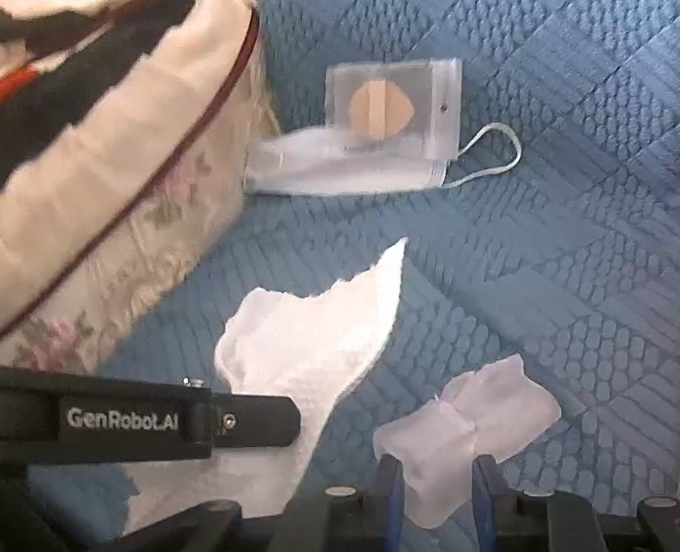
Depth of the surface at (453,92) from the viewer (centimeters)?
About 40.9cm
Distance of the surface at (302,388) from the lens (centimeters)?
About 20.5cm
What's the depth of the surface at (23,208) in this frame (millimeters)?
About 312mm
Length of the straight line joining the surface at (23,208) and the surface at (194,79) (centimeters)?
About 17.0cm
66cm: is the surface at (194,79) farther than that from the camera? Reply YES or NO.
NO
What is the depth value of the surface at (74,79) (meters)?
About 0.370m
